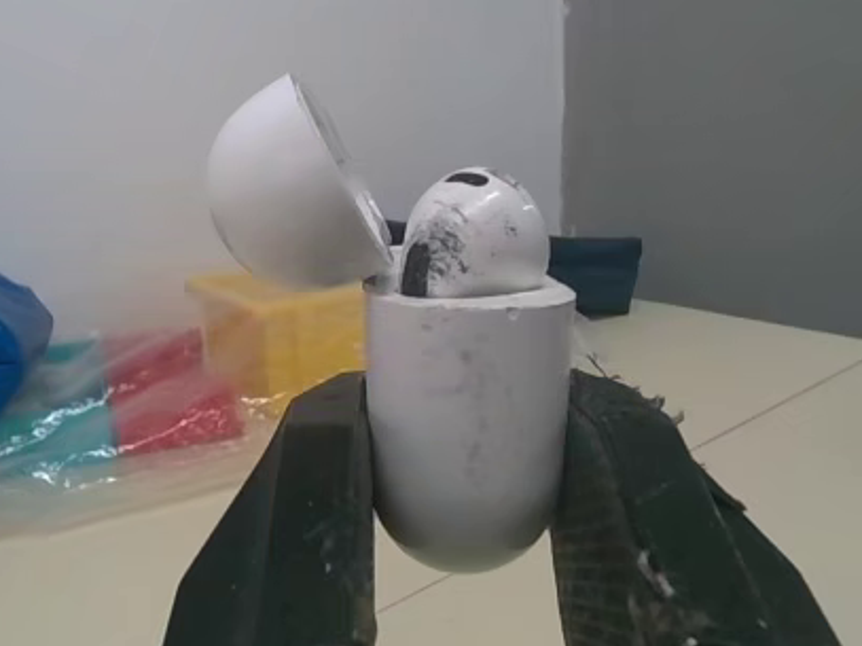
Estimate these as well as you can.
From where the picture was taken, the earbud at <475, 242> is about 3 inches away.
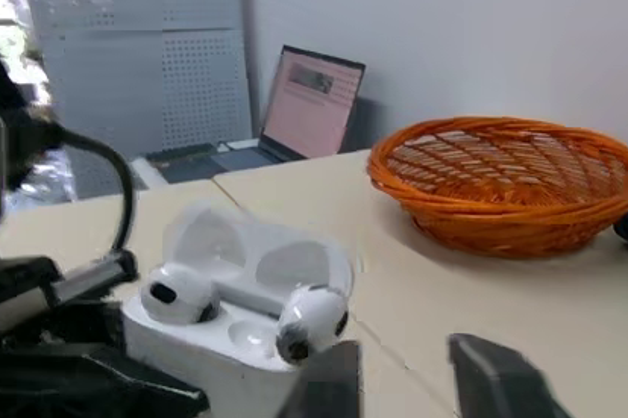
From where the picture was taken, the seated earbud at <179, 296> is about 6 inches away.
